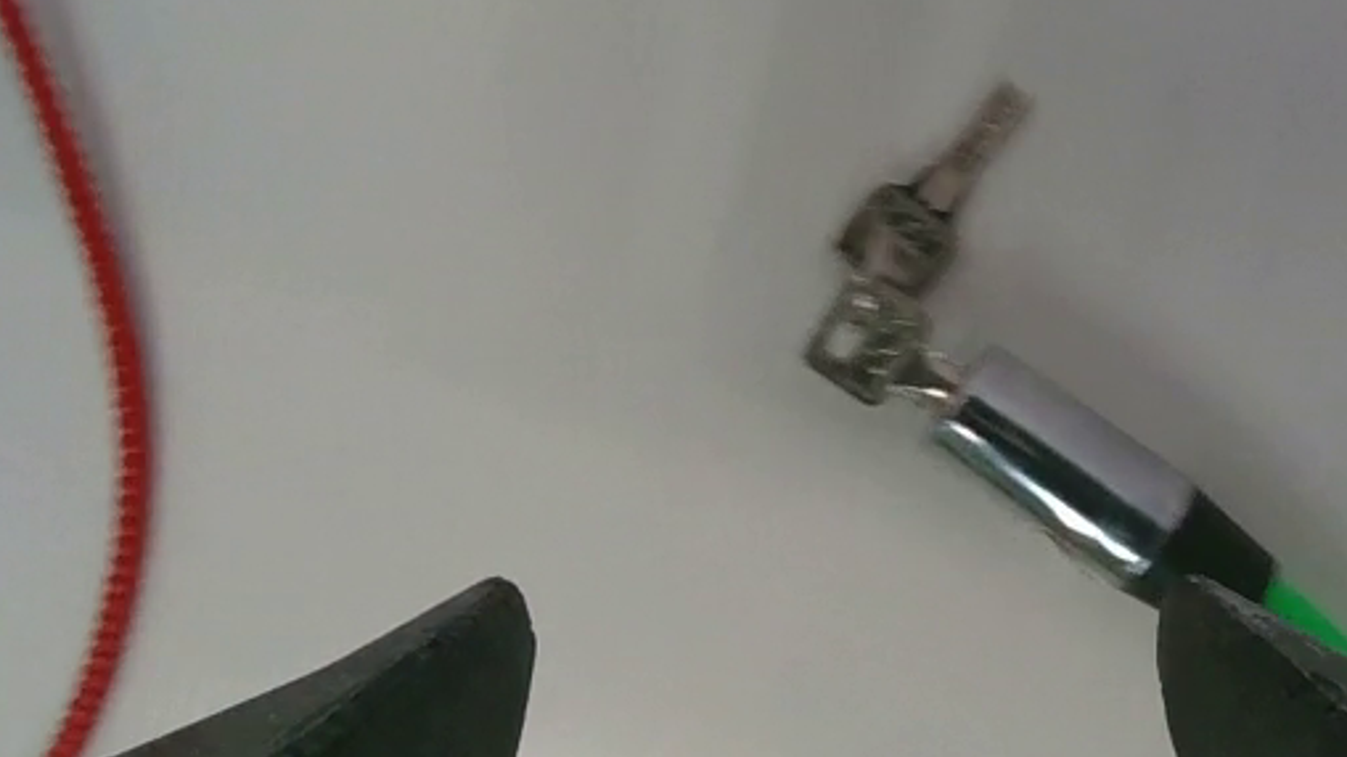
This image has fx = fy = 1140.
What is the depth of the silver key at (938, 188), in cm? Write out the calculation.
Real span ~ 4.0 cm
Edge pixels: (873, 280), (1011, 86)
Apparent span = sqrt((1011 - 873)**2 + (280 - 86)**2) = 238 px
Depth = focal length * real span / apparent span = 1140 * 4.0 / 238 = 19.2 cm
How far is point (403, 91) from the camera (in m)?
0.199
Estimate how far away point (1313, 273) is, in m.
0.189
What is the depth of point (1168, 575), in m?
0.181
